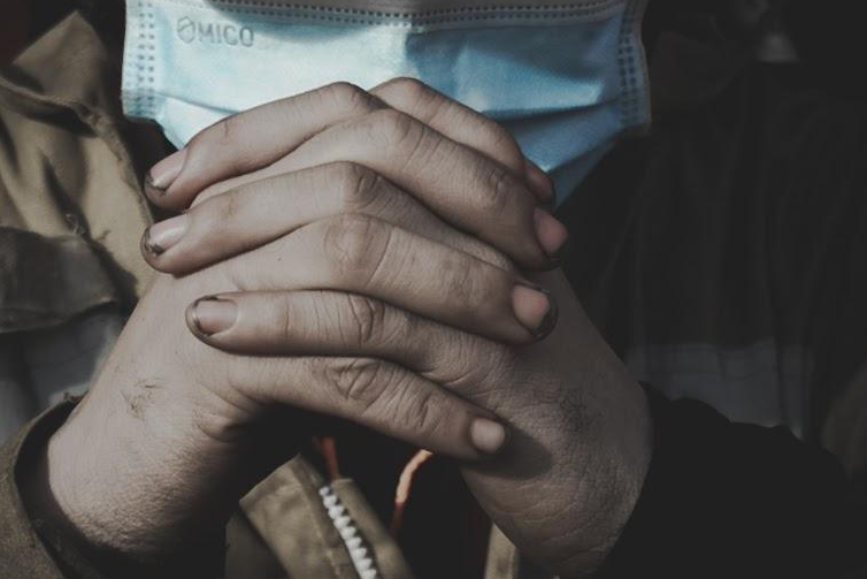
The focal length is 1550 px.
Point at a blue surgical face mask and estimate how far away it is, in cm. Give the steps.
Pixel: (389, 33)
Opposite edges: (127, 33), (643, 58)
Size in the image = sqrt((643 - 127)^2 + (58 - 33)^2) = 517 px
True size ≈ 14.8 cm
Distance from the camera = focal length * true size / size in the image = 1550 * 14.8 / 517 = 44.4 cm
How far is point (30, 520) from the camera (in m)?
0.378
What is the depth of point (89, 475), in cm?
37.9
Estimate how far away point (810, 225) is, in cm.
50.7
